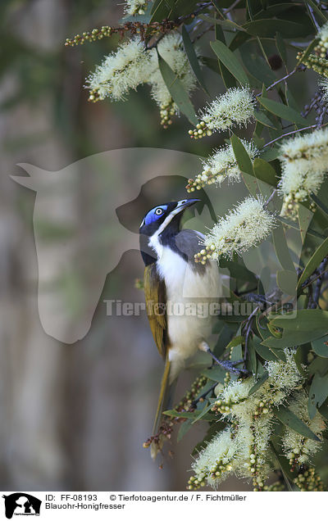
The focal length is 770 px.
which is nearer, the bird at (x=174, y=292) or the cream flower spike at (x=238, y=230)
The cream flower spike is in front.
Depth comparison between the spot at (x=1, y=27) and the spot at (x=228, y=445): which is farther?
It's the spot at (x=1, y=27).
What's the depth to the spot at (x=175, y=315)?
The spot at (x=175, y=315) sits about 932 mm away.
Let me know the depth of the spot at (x=304, y=325).
726 mm or so.
